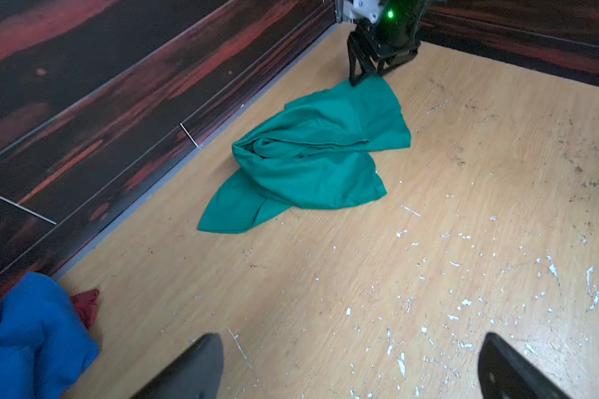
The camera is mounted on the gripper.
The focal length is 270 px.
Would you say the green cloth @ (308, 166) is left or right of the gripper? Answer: left
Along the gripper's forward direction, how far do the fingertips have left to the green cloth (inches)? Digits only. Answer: 12.6
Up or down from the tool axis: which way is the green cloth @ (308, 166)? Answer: down
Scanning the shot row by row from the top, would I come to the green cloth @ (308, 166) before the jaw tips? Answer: yes
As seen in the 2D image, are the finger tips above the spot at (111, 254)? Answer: no
